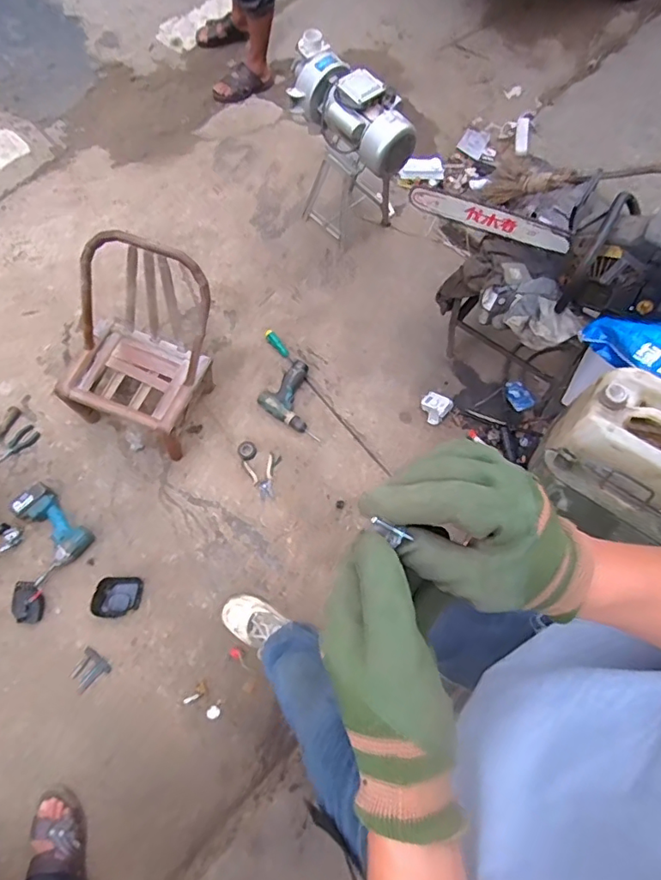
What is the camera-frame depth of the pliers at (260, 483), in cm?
158.5
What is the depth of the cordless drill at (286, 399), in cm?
166.7
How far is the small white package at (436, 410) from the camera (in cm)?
161.8
